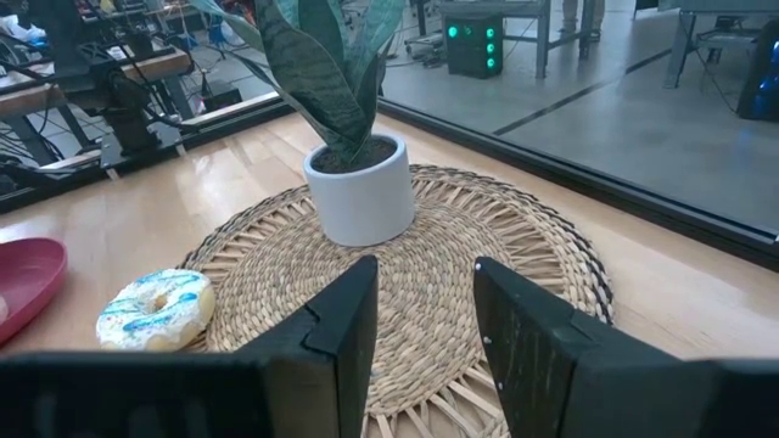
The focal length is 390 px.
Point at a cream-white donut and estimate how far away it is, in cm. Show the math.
Pixel: (158, 314)
Edge pixels: (105, 310), (213, 310)
Size in the image = 213 - 105 = 108 px
True size ≈ 8.0 cm
Distance = focal length · true size / size in the image = 390 · 8.0 / 108 = 28.9 cm
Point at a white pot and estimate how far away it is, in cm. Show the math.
Pixel: (363, 198)
Edge pixels: (315, 202), (411, 181)
Size in the image = √((411 - 315)² + (202 - 181)²) = 98 px
True size ≈ 9.1 cm
Distance = focal length · true size / size in the image = 390 · 9.1 / 98 = 36.2 cm
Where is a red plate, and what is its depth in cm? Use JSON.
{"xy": [33, 257], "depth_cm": 44.2}
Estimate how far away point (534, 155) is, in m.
0.438
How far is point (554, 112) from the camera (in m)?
2.313
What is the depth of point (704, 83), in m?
2.330
